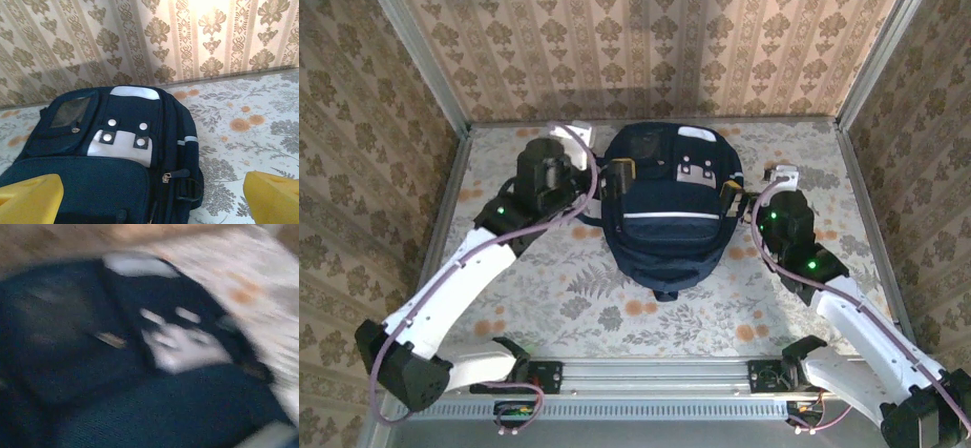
what depth is the backpack @ (123, 387) at
34.2 cm.
How far must the arm move sideways so the gripper is aligned with the backpack @ (123, 387)?
0.5 cm to the left.
